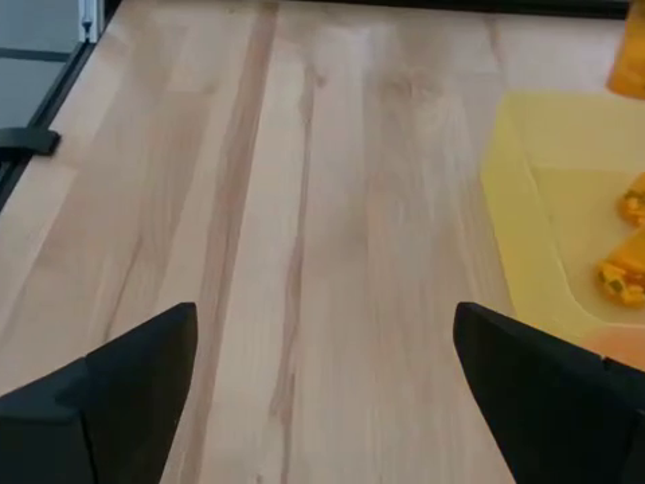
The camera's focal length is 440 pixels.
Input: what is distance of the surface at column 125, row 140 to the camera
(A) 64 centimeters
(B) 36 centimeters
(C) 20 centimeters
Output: (B)
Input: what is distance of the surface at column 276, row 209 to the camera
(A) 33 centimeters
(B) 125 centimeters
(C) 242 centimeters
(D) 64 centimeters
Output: (A)
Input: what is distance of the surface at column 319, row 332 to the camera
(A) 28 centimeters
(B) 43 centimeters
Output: (A)
